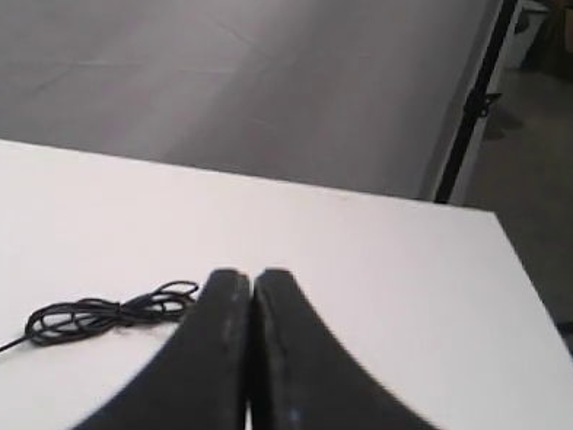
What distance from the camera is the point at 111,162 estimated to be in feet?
2.154

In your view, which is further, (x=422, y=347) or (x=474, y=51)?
(x=474, y=51)

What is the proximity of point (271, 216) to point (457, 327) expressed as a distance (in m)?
0.179

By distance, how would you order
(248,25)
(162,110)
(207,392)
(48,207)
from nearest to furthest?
(207,392) < (48,207) < (248,25) < (162,110)

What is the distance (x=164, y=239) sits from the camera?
575 mm

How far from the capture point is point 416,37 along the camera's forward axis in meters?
1.123

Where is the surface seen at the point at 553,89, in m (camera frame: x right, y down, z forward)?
(1.245, -0.591, 3.436)

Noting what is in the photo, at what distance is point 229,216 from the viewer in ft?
2.042

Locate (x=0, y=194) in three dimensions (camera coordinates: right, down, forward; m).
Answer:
(-0.234, -0.016, 0.577)

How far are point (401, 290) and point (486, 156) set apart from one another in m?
2.210

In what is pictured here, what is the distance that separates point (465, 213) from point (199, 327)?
2.125 ft

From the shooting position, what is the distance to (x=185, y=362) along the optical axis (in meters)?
0.086

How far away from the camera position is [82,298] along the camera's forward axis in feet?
1.638

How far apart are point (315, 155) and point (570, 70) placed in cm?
278.6

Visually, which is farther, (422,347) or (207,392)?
(422,347)

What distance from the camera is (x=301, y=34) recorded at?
109.9cm

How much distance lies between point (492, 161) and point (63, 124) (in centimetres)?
187.0

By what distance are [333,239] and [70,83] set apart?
2.185ft

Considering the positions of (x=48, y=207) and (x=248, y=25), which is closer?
(x=48, y=207)

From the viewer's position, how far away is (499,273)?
0.639 m

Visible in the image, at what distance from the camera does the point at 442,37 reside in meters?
1.130

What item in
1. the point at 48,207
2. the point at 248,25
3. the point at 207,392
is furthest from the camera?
the point at 248,25

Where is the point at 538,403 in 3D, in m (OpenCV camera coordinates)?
(0.169, 0.126, 0.514)
